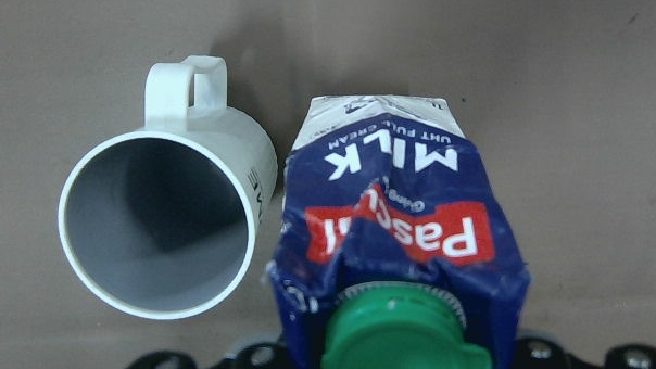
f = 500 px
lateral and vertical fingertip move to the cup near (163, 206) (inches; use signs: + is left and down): (4.6, -0.1)
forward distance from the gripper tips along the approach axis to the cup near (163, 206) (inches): 4.7
